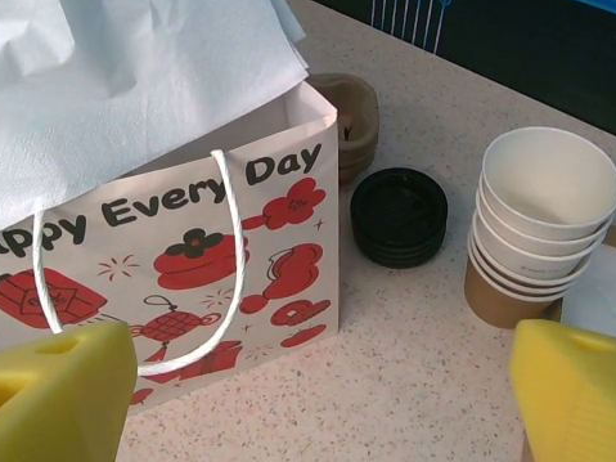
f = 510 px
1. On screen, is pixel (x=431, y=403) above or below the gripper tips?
below
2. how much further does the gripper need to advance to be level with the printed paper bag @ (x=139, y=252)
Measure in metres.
0.148 meters
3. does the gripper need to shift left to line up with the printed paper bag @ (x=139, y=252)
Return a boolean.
true
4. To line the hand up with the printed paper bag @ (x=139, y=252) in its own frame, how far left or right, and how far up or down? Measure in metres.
0.095 meters to the left, then 0.091 meters down
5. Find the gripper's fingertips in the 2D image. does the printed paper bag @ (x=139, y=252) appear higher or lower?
higher
